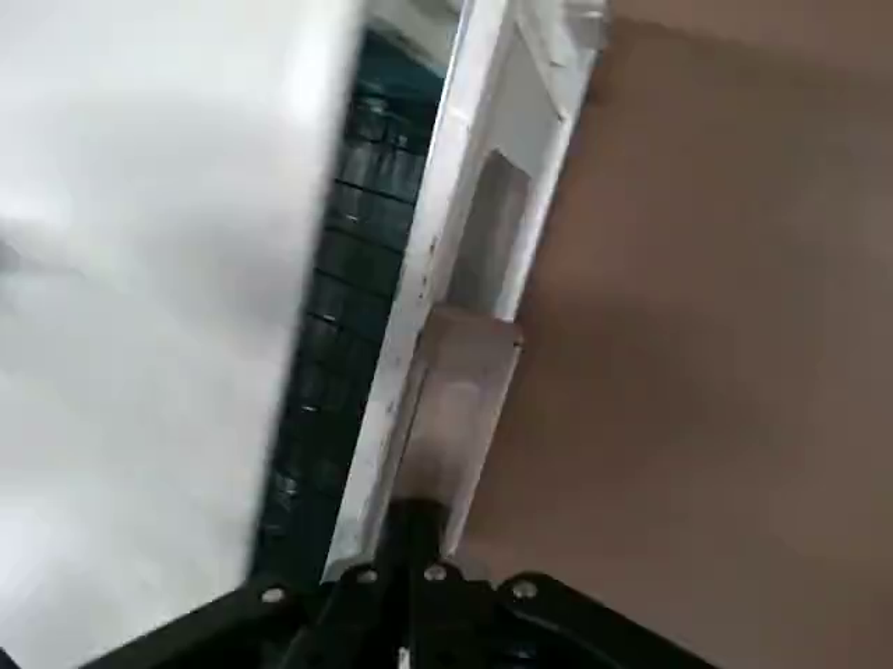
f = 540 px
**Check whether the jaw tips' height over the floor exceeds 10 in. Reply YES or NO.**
NO

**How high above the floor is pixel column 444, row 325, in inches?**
6.8 in

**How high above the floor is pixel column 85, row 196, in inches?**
6.4 in

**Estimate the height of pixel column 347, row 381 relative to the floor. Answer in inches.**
1.5 in

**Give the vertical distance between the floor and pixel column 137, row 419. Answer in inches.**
6.3 in

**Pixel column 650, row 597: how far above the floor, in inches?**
0.0 in

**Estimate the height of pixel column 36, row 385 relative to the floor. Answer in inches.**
6.5 in

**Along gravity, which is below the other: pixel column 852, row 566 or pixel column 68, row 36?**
pixel column 852, row 566

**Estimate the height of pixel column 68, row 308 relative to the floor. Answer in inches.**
6.4 in

